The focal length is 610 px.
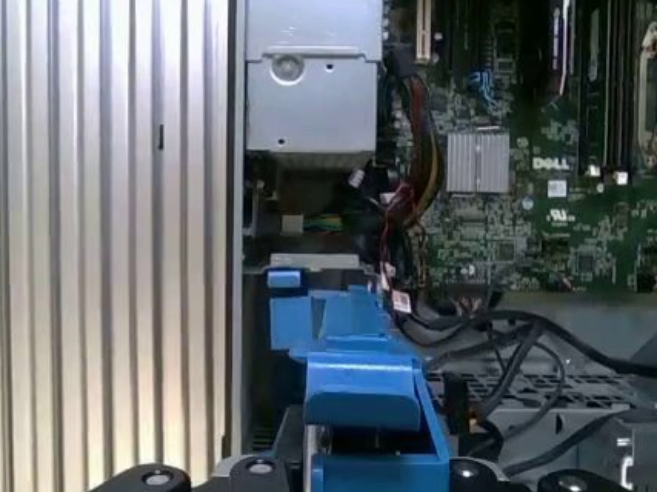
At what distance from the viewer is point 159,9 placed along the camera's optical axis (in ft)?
1.465

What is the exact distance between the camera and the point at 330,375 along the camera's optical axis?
11.6 cm

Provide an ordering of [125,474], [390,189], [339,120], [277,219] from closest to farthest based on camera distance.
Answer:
1. [125,474]
2. [339,120]
3. [277,219]
4. [390,189]

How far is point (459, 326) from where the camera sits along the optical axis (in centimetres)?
44.5

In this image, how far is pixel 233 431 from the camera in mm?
293

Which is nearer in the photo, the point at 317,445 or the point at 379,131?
the point at 317,445

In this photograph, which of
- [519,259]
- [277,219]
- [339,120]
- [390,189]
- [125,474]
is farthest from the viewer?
[519,259]

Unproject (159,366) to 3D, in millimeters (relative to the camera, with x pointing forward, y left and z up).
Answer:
(453, 127, -91)

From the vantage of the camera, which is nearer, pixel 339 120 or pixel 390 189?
pixel 339 120

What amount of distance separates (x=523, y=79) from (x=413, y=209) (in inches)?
5.52

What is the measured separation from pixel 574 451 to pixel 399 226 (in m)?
0.167

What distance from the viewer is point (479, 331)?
45.1cm

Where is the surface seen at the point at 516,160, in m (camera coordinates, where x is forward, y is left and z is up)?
(0.443, -0.134, 0.061)

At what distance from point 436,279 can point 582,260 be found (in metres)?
0.108

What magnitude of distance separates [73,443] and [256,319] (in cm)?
22.6

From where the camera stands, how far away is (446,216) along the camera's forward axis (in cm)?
44.1

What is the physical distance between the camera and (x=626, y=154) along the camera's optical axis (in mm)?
433

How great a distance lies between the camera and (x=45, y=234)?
0.444 metres

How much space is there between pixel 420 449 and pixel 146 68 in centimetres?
40.1

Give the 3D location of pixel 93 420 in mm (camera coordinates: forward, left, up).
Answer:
(450, 177, -131)

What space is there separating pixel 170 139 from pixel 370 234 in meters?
0.173

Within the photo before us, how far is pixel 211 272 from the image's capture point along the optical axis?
45.5 cm

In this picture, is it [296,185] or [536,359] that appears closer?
[296,185]
